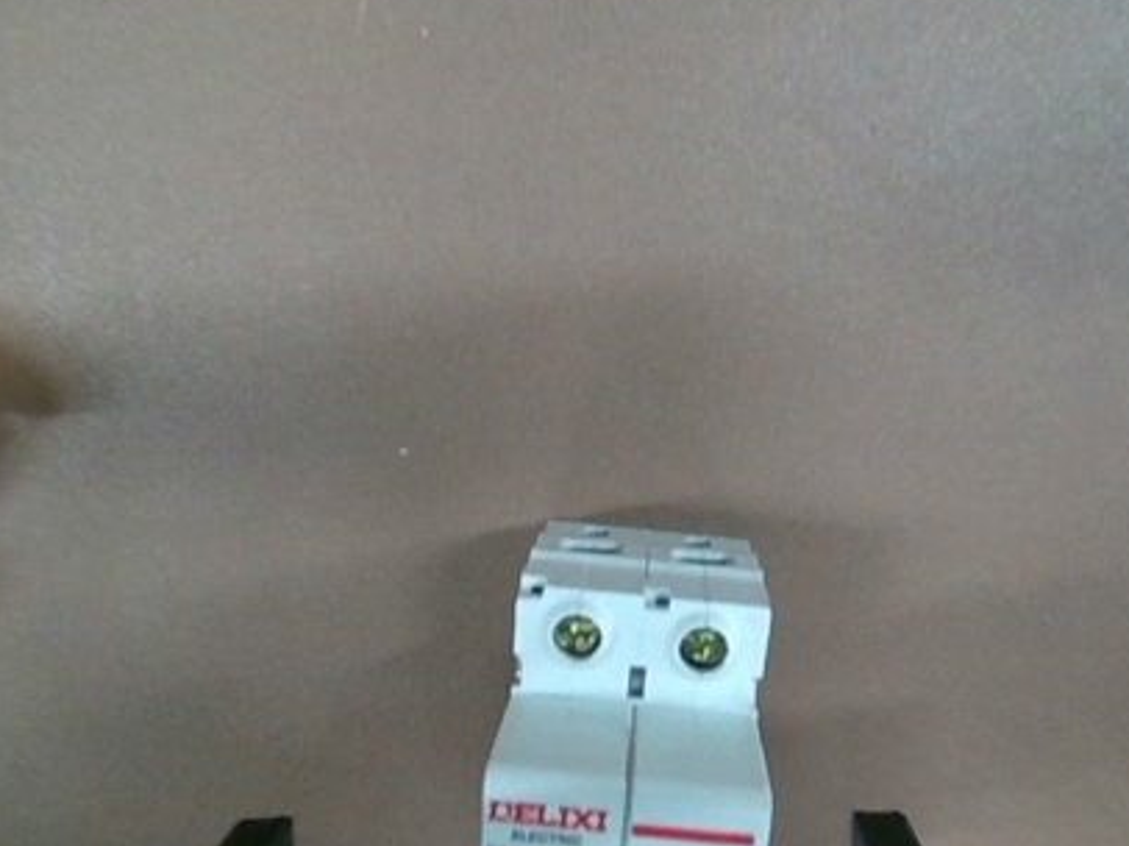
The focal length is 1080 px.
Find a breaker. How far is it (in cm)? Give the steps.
Location: (629, 839)
Edges: (483, 815), (769, 834)
Size in pixels = √((769 − 483)² + (834 − 815)²) = 287 px
Physical size ≈ 3.5 cm
Distance from the camera = focal length × physical size / size in pixels = 1080 × 3.5 / 287 = 13.2 cm
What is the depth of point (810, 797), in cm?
19.9
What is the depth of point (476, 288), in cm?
18.3
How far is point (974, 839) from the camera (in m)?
0.20
